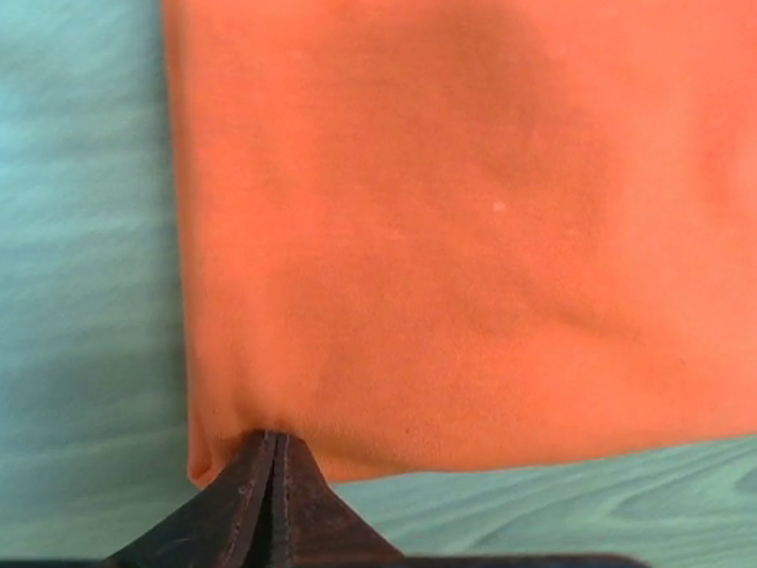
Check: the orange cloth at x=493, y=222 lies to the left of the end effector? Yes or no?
No
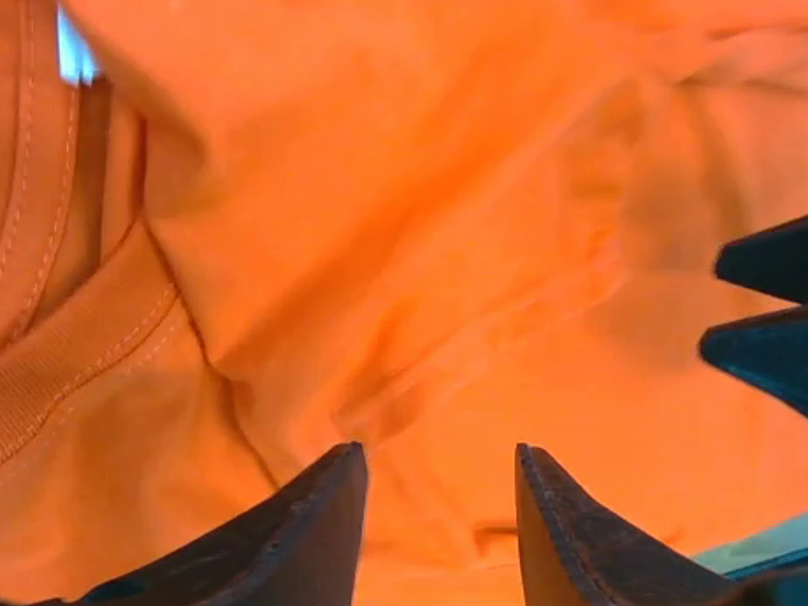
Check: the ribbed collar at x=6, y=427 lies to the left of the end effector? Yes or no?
Yes
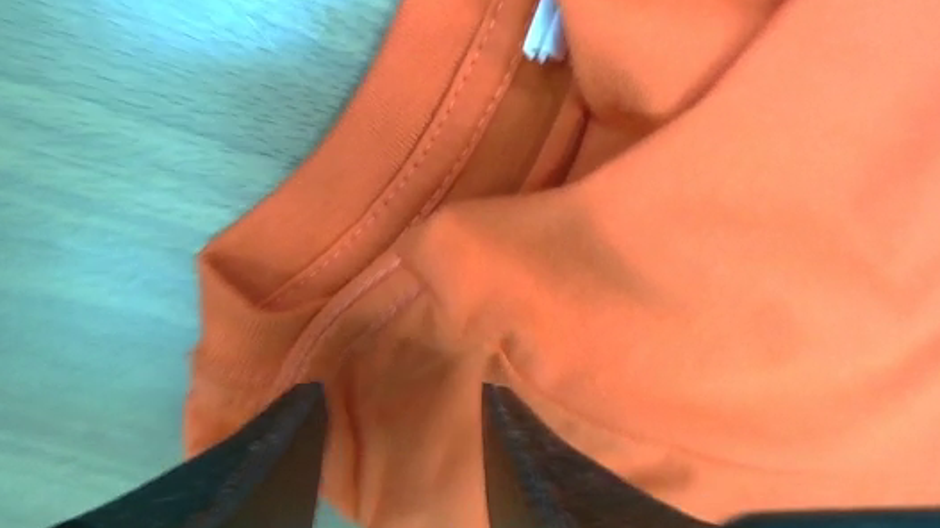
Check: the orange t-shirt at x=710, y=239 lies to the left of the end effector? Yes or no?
No
